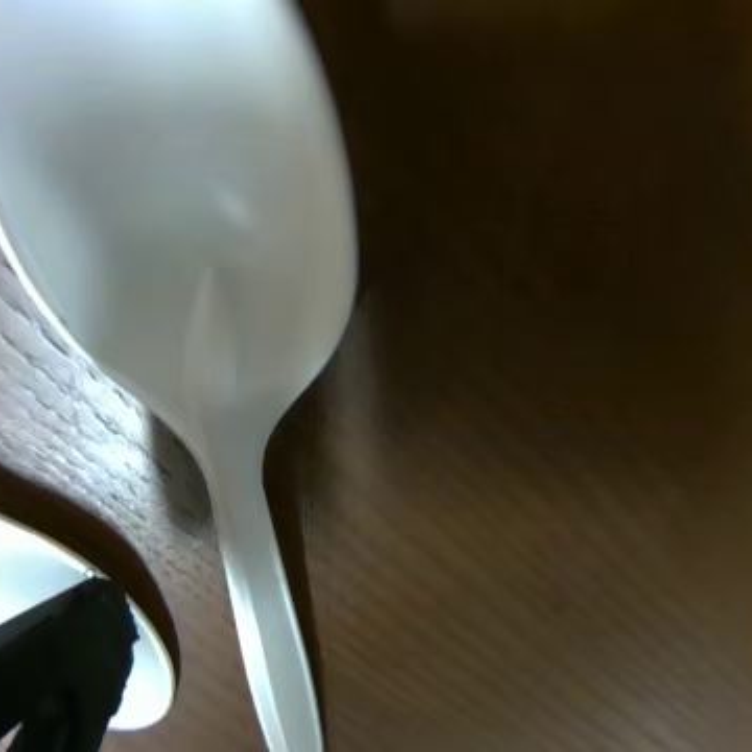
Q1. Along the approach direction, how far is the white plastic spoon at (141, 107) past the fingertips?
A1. That'd be 0.5 cm.

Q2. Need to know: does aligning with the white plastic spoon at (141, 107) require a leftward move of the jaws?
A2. yep

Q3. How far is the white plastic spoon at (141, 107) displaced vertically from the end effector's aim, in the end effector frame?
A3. Moving 6.7 cm up aligns it.

